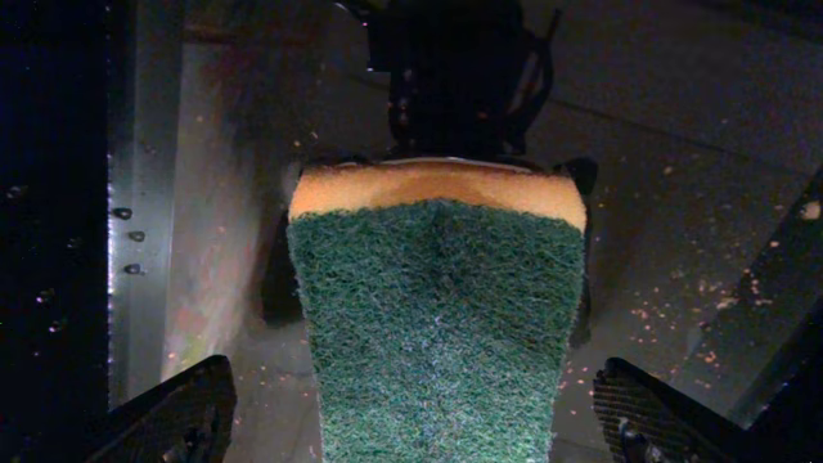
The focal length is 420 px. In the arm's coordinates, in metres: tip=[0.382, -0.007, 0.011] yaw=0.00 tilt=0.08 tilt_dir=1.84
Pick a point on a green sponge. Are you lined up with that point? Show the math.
Green sponge: pixel (441, 281)
Spot straight below the gripper: (418, 337)
Gap right in the image ≈ 0.005 m
Gap up in the image ≈ 0.030 m
Image right, in the arm's axes = (cos(yaw), sin(yaw)) = (cos(0.00), sin(0.00)) = (1.000, 0.000)
Image up, in the arm's axes = (-sin(yaw), cos(yaw)) = (0.000, 1.000)
Move = gap right * image right + gap up * image up = 0.005 * (1.000, 0.000) + 0.030 * (0.000, 1.000) = (0.005, 0.030) m
Target = tip + move = (0.382, -0.007) + (0.005, 0.030) = (0.387, 0.023) m
Distance to move = sqrt(0.005^2 + 0.030^2) = 0.030 m
Lined up (within 0.02 m)? 0.030 >= 0.02, so no
